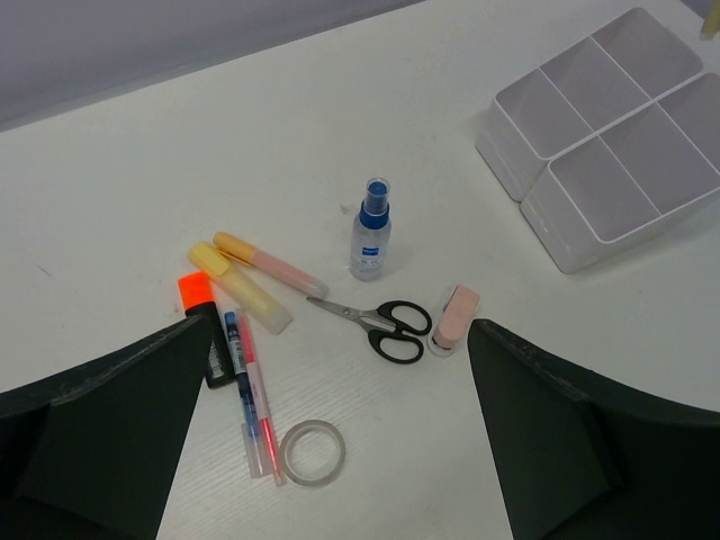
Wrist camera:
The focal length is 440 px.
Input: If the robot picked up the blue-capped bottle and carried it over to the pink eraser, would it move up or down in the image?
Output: Down.
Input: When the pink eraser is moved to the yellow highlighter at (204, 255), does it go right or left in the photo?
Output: Left.
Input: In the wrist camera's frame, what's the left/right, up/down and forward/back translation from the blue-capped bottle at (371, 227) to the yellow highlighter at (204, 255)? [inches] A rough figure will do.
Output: 6 inches to the left, 1 inch down, 3 inches forward.
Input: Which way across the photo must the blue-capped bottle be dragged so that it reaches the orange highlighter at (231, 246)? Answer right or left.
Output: Left.
